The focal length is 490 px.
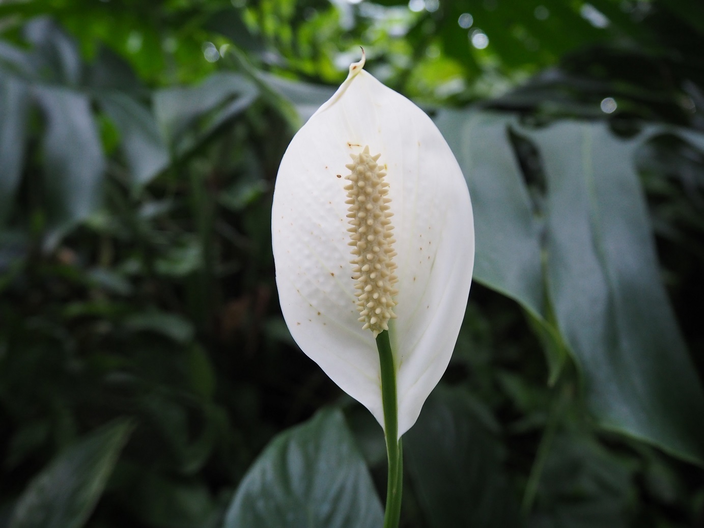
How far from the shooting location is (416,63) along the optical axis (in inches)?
29.5

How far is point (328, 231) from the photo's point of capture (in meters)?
0.21

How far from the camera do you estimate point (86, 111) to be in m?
0.53

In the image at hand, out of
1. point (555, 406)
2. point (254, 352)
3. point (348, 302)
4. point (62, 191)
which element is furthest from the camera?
point (254, 352)

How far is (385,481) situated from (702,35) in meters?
0.69

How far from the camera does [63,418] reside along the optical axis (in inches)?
24.4

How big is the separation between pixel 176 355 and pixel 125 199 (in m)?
0.28

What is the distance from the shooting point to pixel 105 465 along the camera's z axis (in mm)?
507

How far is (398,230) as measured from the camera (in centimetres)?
20

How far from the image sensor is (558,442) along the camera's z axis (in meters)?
0.58

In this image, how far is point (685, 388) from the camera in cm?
30

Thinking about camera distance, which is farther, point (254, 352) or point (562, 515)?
point (254, 352)

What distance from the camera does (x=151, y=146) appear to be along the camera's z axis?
517mm

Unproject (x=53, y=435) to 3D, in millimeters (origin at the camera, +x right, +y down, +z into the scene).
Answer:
(-381, 219, 623)

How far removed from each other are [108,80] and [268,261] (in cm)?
32

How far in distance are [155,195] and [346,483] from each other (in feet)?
2.82

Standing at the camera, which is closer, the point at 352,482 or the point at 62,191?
the point at 352,482

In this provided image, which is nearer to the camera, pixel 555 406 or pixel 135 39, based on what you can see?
pixel 555 406

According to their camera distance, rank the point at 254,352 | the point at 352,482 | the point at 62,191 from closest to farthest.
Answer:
1. the point at 352,482
2. the point at 62,191
3. the point at 254,352

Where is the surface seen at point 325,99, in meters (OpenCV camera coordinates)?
(-0.02, -0.14, 0.43)

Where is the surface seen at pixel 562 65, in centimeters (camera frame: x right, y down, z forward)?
(28, -27, 66)

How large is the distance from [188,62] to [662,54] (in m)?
0.84

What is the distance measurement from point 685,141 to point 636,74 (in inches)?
14.7
